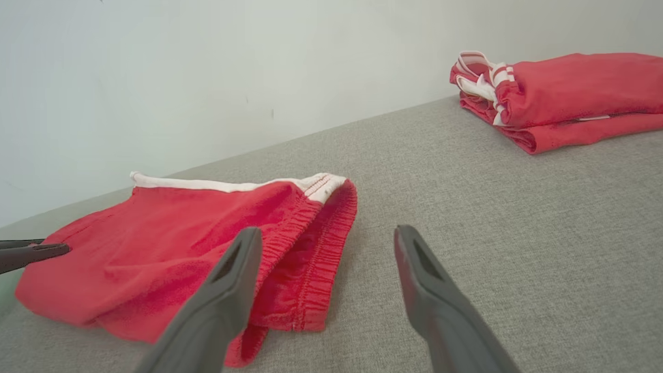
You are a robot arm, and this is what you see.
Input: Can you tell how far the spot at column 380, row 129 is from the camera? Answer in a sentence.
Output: The distance from the camera to the spot at column 380, row 129 is 40.0 cm.
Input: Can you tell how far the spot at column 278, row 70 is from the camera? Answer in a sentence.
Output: The distance from the camera to the spot at column 278, row 70 is 61.1 cm.
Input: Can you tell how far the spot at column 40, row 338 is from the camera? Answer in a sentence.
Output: The distance from the camera to the spot at column 40, row 338 is 22.5 cm.
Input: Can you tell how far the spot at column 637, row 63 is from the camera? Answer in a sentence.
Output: The distance from the camera to the spot at column 637, row 63 is 31.8 cm.
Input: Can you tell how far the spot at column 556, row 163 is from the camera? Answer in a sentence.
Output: The distance from the camera to the spot at column 556, row 163 is 25.5 cm.
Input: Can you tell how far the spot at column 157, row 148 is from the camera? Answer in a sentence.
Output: The distance from the camera to the spot at column 157, row 148 is 67.0 cm.
